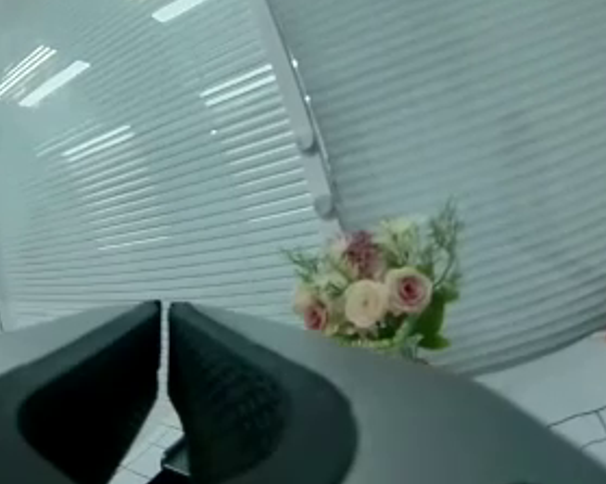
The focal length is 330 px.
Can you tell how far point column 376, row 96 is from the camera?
0.530 metres from the camera.
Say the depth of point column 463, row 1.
Somewhere near 0.472 metres.
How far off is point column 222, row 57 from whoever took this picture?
0.552 metres from the camera.
